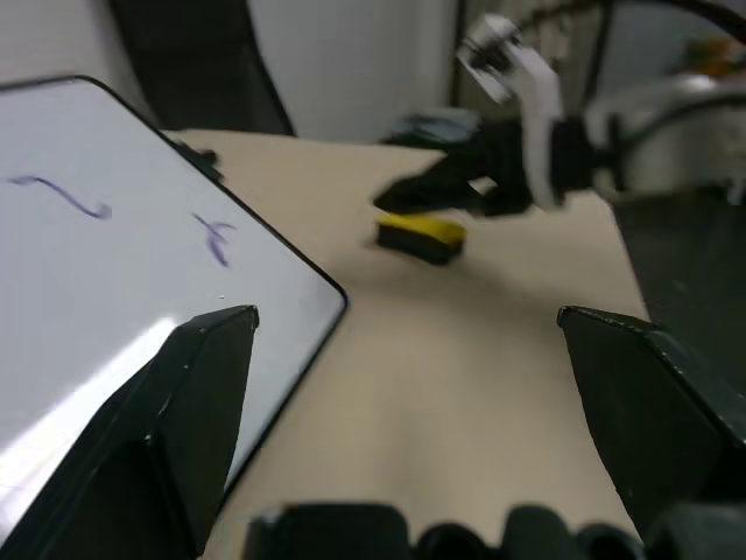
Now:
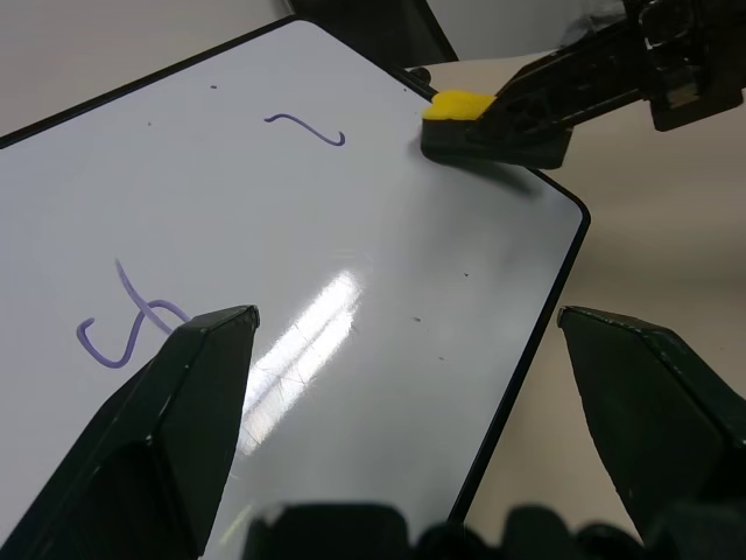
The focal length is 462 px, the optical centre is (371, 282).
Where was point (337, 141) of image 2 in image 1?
[97, 213]
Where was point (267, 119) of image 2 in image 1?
[14, 180]
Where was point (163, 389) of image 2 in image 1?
on the gripper
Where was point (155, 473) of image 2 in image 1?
on the gripper
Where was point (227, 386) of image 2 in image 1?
on the gripper
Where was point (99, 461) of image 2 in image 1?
on the gripper
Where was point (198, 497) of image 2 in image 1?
on the gripper
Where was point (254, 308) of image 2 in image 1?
on the gripper
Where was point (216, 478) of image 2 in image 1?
on the gripper
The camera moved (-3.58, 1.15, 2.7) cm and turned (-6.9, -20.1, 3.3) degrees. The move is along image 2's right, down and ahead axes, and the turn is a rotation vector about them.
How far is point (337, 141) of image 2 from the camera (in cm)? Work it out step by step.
In image 1: (97, 213)
Lens distortion: small
With the camera's turn undone = (97, 213) rotated by (6.9, 20.1, -3.3) degrees = (277, 177)
Disparity in x = 277 - 337 = -60 px
Pixels from centre = 277 - 371 = -94 px
Depth = (focal length * move right - pixels from centre * move ahead) / disparity = (462 * (-3.58) - (-94) * 2.7) / (-60) = (-1653.96 - (-253.8)) / (-60) = -1400.16 / (-60) = 23.3 cm
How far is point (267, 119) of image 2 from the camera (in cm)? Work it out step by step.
In image 1: (14, 180)
Lens distortion: small
With the camera's turn undone = (14, 180) rotated by (6.9, 20.1, -3.3) degrees = (213, 157)
Disparity in x = 213 - 267 = -54 px
Pixels from centre = 213 - 371 = -158 px
Depth = (focal length * move right - pixels from centre * move ahead) / disparity = (462 * (-3.58) - (-158) * 2.7) / (-54) = (-1653.96 - (-426.6)) / (-54) = -1227.36 / (-54) = 22.7 cm
